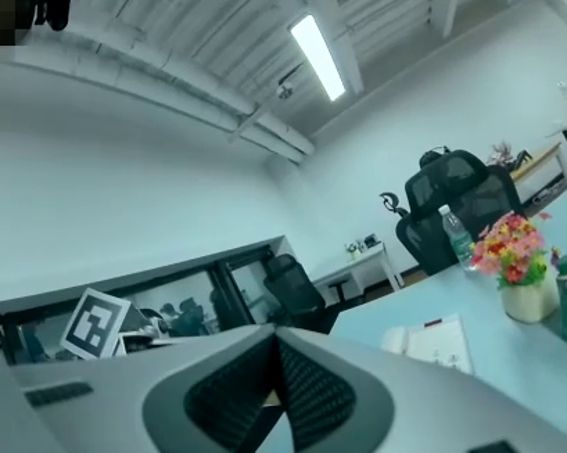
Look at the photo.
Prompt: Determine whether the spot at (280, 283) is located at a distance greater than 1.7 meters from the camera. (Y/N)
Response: Y

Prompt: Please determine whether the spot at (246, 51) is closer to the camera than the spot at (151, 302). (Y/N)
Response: N

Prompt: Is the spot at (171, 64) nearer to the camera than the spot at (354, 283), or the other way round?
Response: the spot at (171, 64)

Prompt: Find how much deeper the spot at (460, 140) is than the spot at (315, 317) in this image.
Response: about 0.63 meters

